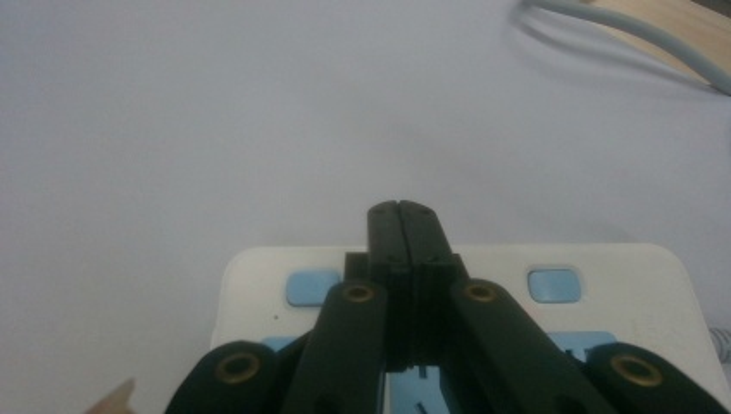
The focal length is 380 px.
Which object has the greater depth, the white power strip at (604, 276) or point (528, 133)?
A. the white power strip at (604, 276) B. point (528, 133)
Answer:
B.
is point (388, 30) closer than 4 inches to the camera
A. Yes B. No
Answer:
B.
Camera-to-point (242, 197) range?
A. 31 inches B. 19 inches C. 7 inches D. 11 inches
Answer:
C.
